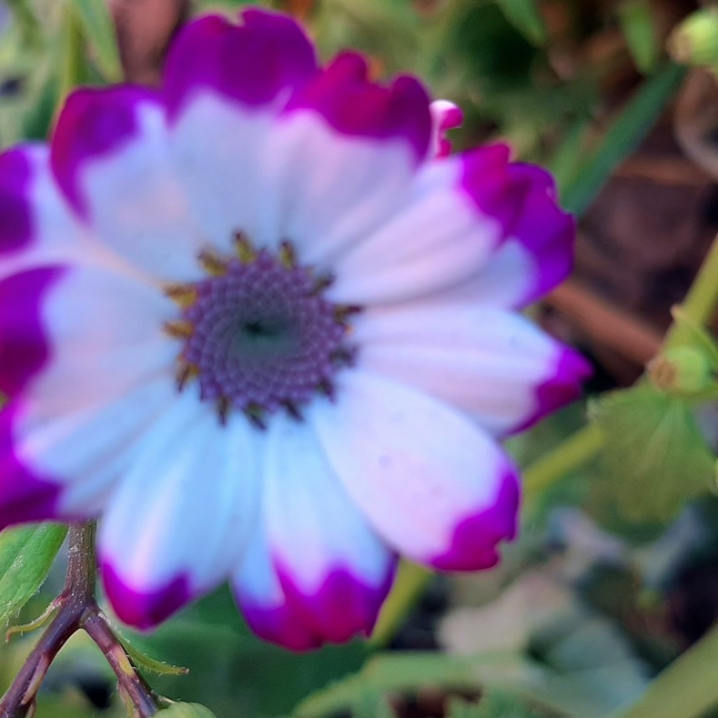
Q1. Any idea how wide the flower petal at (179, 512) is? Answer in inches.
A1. 0.4

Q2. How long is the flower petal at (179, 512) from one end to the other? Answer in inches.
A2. 0.6

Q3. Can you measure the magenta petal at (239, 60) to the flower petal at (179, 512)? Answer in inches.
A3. 1.2

